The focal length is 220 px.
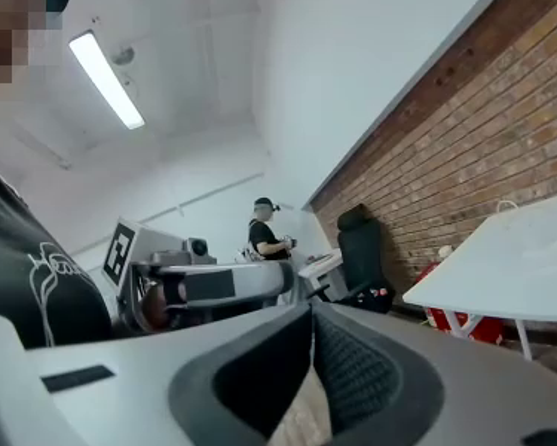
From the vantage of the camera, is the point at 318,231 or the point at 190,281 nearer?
the point at 190,281

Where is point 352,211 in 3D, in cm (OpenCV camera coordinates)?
(60.6, -8.4, 176.4)

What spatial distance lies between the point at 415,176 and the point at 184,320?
128.8cm

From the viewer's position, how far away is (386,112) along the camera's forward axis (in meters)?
0.979

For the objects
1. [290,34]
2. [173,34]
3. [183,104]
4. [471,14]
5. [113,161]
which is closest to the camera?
[471,14]

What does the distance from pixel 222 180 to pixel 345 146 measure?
2053 mm

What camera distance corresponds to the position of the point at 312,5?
3.144 feet

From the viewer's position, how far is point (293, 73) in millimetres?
1552

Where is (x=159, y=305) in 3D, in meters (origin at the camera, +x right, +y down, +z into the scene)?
(-0.102, 0.071, 0.181)

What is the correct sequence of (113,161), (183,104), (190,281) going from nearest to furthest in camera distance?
(190,281) → (183,104) → (113,161)

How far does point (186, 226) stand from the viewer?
9.455 feet

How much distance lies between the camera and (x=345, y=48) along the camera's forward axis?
36.80 inches

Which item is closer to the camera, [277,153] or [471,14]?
[471,14]

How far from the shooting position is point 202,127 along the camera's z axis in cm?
309.1

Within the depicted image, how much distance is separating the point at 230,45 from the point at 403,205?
2279 millimetres

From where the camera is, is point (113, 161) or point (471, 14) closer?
point (471, 14)

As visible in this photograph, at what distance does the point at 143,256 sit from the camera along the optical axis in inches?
7.54

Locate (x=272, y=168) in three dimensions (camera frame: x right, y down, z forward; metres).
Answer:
(-0.094, -0.769, 3.131)

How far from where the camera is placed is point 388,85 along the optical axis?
81.8 cm

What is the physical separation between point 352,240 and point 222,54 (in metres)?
2.313

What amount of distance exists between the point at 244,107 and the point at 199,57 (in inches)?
44.13

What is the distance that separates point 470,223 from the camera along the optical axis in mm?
864

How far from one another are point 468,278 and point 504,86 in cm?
69.0
